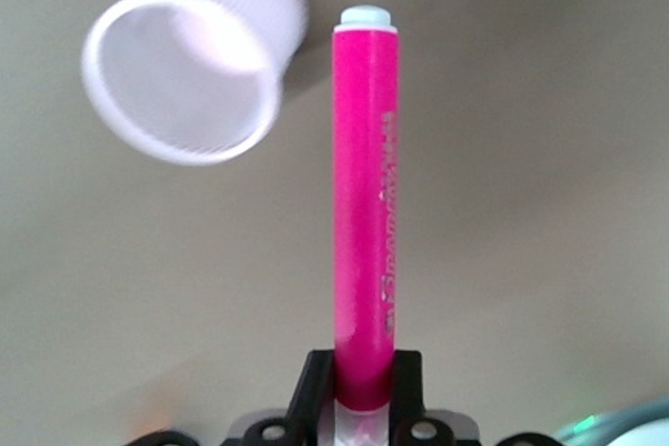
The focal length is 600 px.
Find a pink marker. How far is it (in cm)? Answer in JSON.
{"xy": [366, 37], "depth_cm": 12.7}
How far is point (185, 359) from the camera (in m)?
0.554
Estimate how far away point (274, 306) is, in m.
0.507
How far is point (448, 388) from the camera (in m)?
0.566
